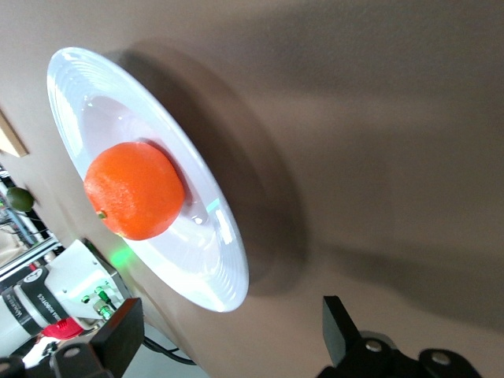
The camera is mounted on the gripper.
Is the gripper lined up with the orange located at (134, 190) to within 3.5 cm?
a: Yes
b: No
b
Am I to the right of the plate located at (102, 98), meaning I should slide left?
a: No
b: Yes
b
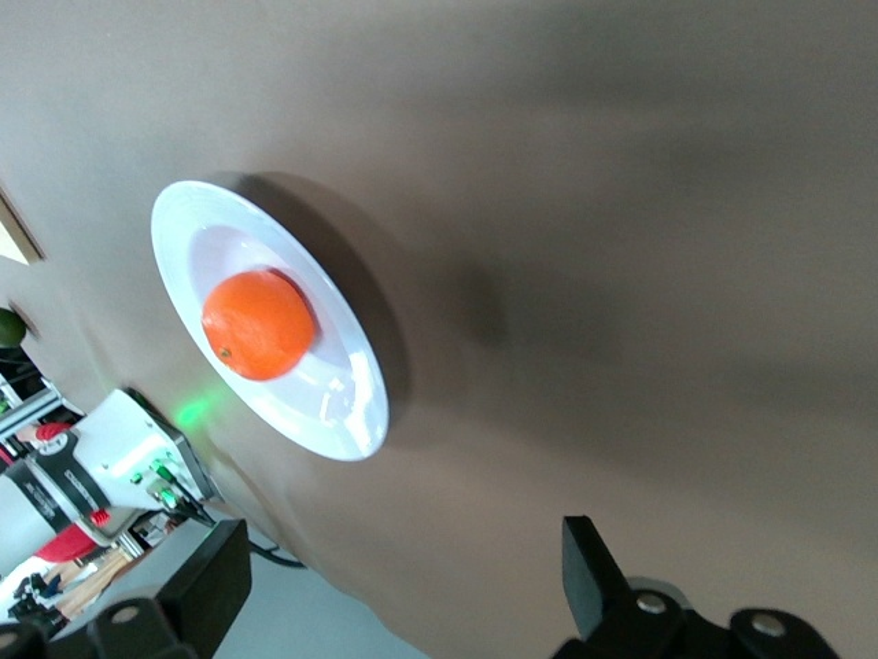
Am I to the right of the plate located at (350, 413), meaning I should slide left?
a: No
b: Yes
b
